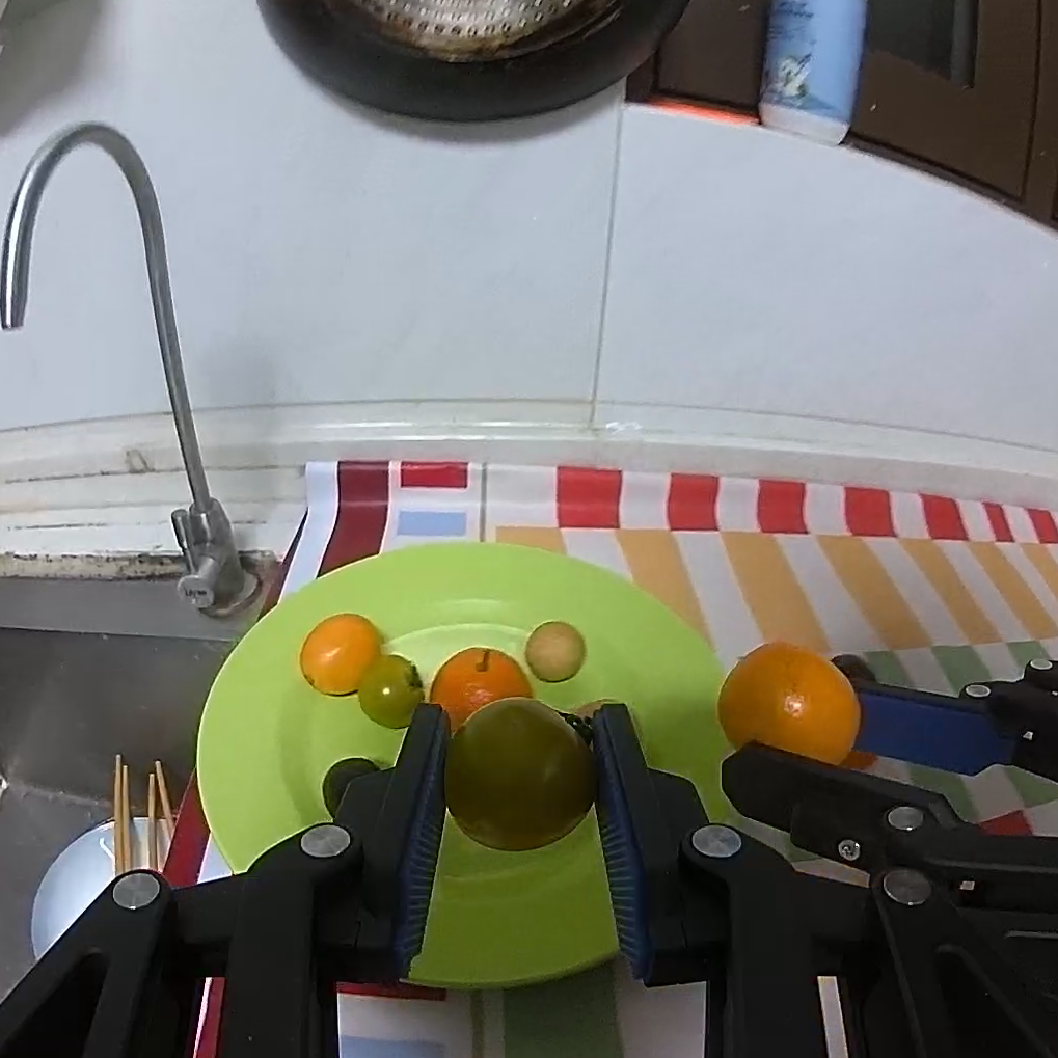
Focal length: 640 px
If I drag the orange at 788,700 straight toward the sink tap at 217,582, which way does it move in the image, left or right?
Left
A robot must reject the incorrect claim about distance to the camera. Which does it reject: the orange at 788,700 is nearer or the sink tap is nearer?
The sink tap is nearer
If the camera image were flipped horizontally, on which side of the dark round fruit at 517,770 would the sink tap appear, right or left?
Right
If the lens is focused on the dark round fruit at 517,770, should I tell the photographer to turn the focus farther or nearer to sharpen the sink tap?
Farther
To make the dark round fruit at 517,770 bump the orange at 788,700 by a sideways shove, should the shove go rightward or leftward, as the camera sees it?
Rightward
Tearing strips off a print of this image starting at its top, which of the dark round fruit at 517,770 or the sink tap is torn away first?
The sink tap
